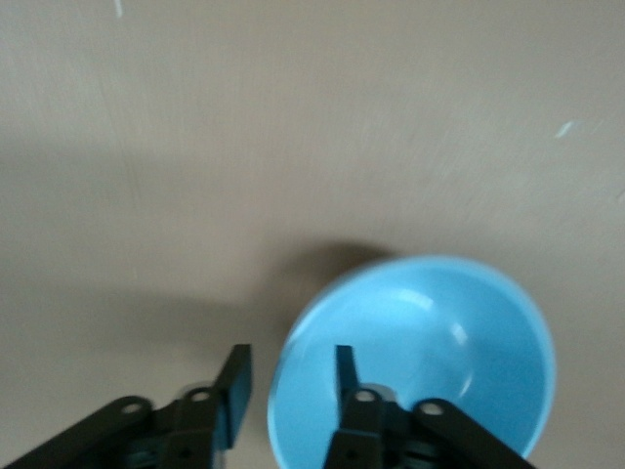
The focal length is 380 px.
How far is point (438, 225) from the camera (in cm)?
20.0
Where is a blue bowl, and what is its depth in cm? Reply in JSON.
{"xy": [435, 326], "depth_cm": 19.9}
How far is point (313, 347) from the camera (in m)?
0.192
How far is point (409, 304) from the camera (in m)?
0.196
